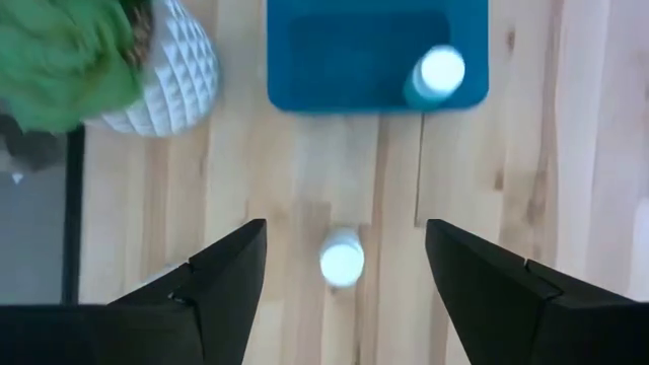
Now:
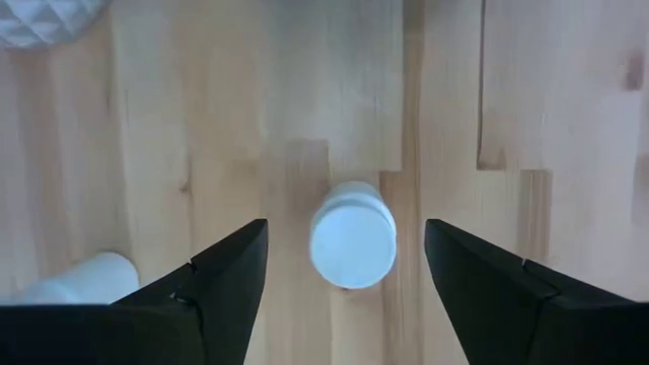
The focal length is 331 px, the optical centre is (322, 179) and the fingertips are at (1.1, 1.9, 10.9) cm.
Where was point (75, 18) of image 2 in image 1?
[193, 120]
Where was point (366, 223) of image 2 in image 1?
[350, 255]
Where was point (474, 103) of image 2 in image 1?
[414, 190]
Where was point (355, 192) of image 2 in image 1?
[344, 234]
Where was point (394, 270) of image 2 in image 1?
[363, 281]
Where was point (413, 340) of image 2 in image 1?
[372, 326]
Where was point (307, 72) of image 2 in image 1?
[321, 162]
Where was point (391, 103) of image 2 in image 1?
[368, 185]
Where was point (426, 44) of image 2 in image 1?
[389, 153]
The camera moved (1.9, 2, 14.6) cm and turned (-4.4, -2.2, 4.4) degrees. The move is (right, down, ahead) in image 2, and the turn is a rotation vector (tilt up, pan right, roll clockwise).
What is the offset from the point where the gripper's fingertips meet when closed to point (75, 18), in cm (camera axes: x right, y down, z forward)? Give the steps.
In image 1: (193, 120)
Lens distortion: small
Corrected for the turn = (193, 120) rotated by (4.4, 2.2, -4.4) degrees = (200, 104)
Disparity in x = 200 - 75 = 125 px
Pixels from centre = 200 - 322 = -122 px
Depth = (focal length * move right - pixels from centre * move ahead) / disparity = (331 * 1.9 - (-122) * 14.6) / 125 = (628.9 - (-1781.2)) / 125 = 2410.1 / 125 = 19.3 cm
Right of the camera ~ -14.6 cm
Down from the camera ~ -9.5 cm
Offset = (right, down, depth) - fingertips = (-14.6, -9.5, 19.3) - (1.1, 1.9, 10.9) = (-15.7, -11.4, 8.4) cm
Between the fingers? no
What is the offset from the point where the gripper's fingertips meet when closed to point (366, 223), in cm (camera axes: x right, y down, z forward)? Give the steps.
In image 1: (350, 255)
Lens distortion: small
Corrected for the turn = (350, 255) rotated by (4.4, 2.2, -4.4) degrees = (367, 226)
Disparity in y = 226 - 223 = 3 px, too small to triangulate
Depth by eye ~ 13.3 cm
Right of the camera = (x - centre x) * depth / focal length = (366 - 322) * 13.3 / 331 = 1.8 cm
Down from the camera = (y - centre y) * depth / focal length = (223 - 179) * 13.3 / 331 = 1.8 cm
Offset = (right, down, depth) - fingertips = (1.8, 1.8, 13.3) - (1.1, 1.9, 10.9) = (0.7, -0.1, 2.4) cm
Between the fingers? no
